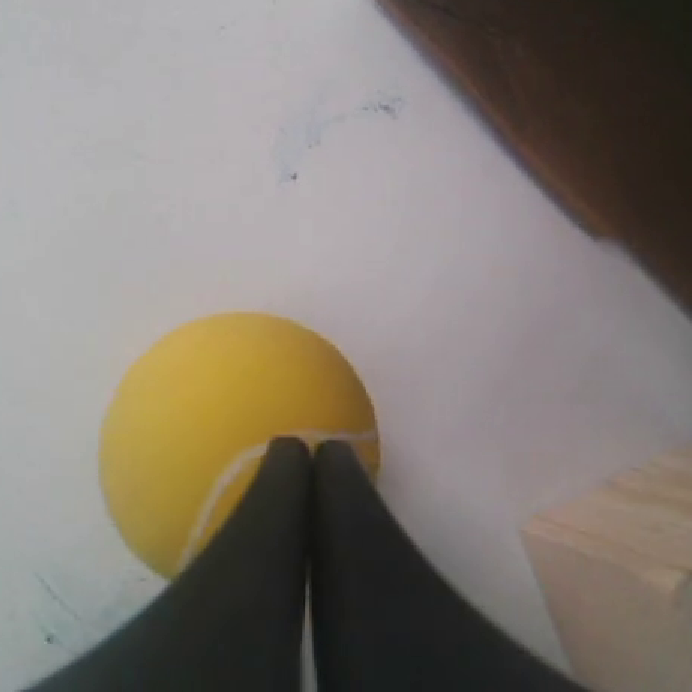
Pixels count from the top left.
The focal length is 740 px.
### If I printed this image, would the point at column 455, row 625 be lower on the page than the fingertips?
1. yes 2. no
1.

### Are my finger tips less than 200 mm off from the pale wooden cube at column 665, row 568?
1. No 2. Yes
2.

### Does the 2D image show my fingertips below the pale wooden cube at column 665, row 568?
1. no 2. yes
1.

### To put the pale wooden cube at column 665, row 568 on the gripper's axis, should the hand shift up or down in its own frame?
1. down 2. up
1.

